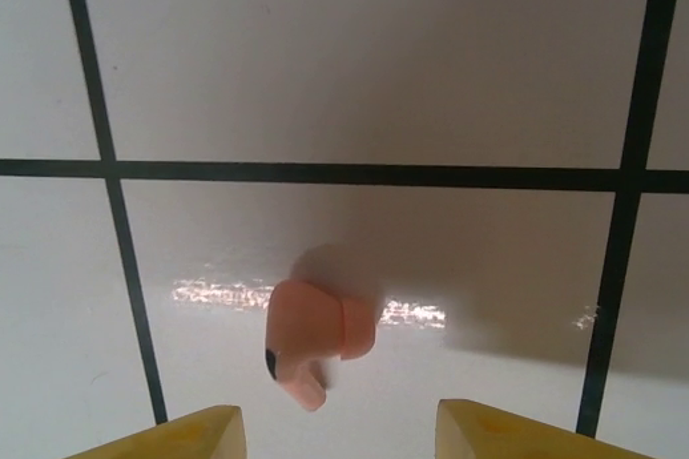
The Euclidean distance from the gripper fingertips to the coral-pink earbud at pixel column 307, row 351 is 0.016 metres.
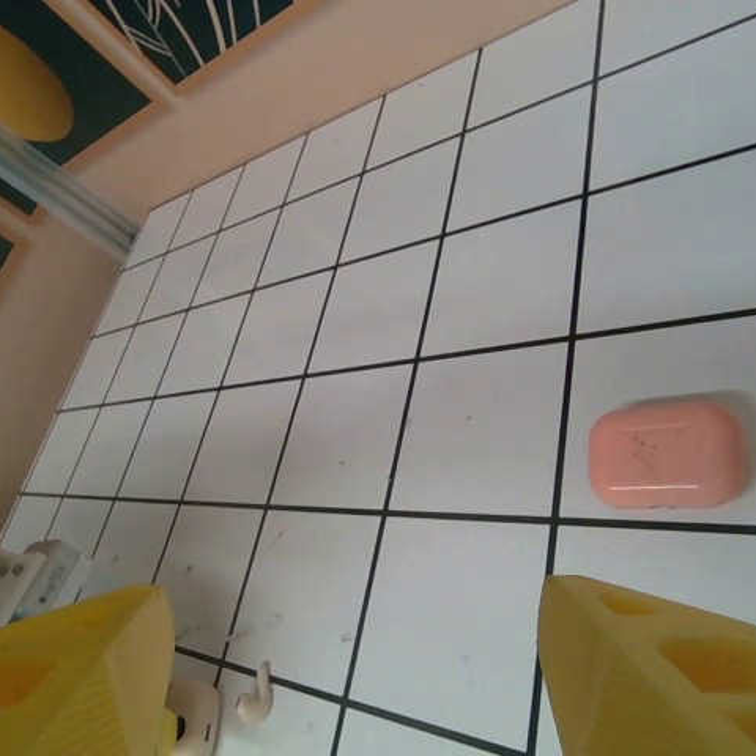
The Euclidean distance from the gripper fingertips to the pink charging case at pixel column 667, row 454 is 0.206 metres.
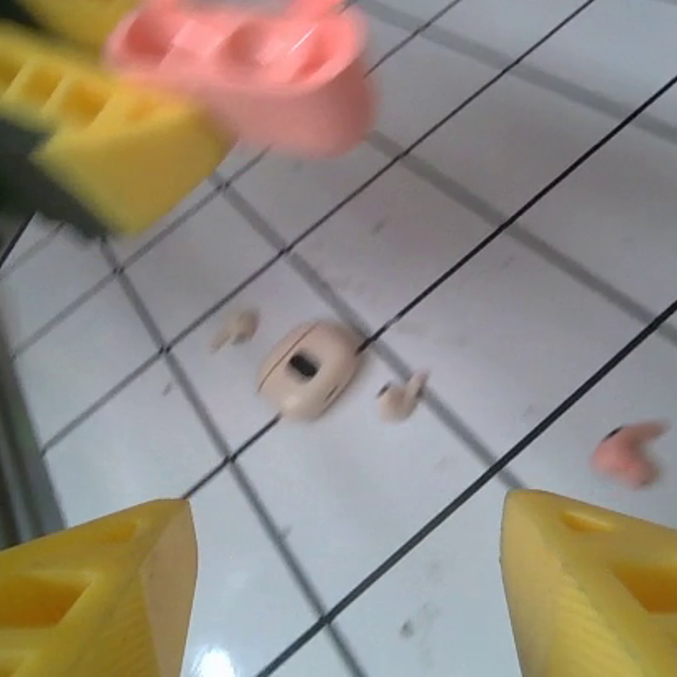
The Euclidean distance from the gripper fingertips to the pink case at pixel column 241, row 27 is 0.100 metres.
